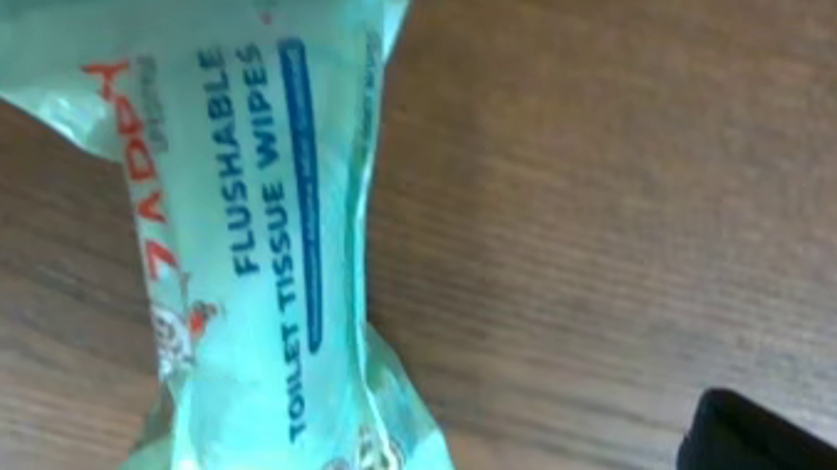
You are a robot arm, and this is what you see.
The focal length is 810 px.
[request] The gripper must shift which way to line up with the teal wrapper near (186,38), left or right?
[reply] Left
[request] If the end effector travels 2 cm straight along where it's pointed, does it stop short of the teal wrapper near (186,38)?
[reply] Yes
